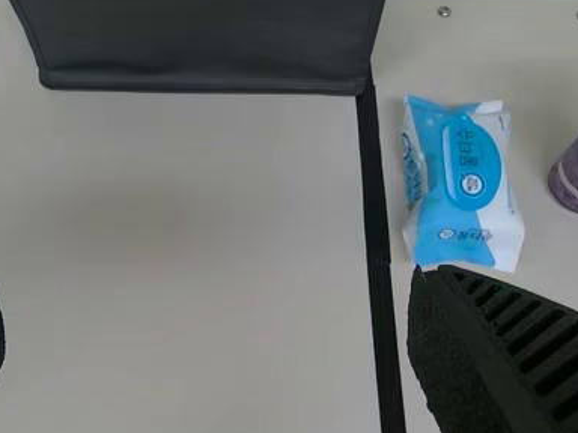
Query: Depth of the surface at (435, 214) from the viewer? (Unit: meters) No need to be exact. Number only.
Result: 0.45
Query: please estimate depth for the surface at (127, 414)
(Unit: meters) No need to be exact. Number only.
Result: 0.41
Query: The surface at (294, 310) is it farther from camera than the surface at (474, 81)? Return a boolean.
Result: false
Query: what is distance of the surface at (303, 340) to the camera
(Unit: meters) No need to be exact. Number only.
Result: 0.44
Query: Looking at this photo, what's the depth of the surface at (471, 423)? (Unit: meters) No need to be exact. Number only.
Result: 0.09
Query: Not the pixel distance, the real one: how far is the surface at (303, 340) from the surface at (127, 414)? (Unit: meters) No need to be exact. Number only.
Result: 0.14
Query: how far apart the surface at (474, 81) and the surface at (527, 32)
(Unit: meters) No need to be exact. Number only.
Result: 0.09
